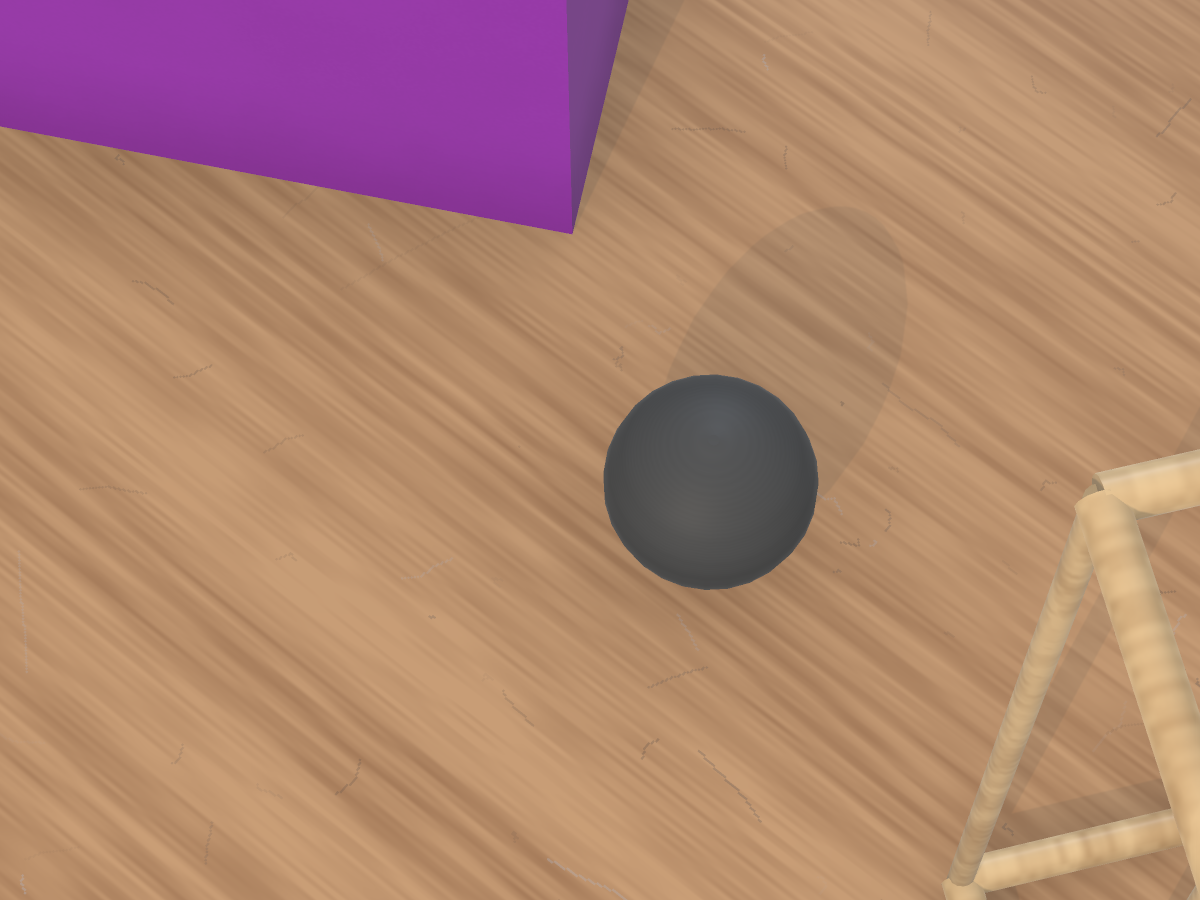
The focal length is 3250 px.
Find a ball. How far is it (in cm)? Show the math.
Pixel: (710, 482)
Edge pixels: (635, 406), (786, 557)
Size in pixels = √((786 − 635)² + (557 − 406)²) = 214 px
Real size ≈ 3.9 cm
Depth = focal length × real size / size in pixels = 3250 × 3.9 / 214 = 59.2 cm
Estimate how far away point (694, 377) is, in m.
0.598
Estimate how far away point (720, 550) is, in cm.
58.7
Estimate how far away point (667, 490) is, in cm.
58.4
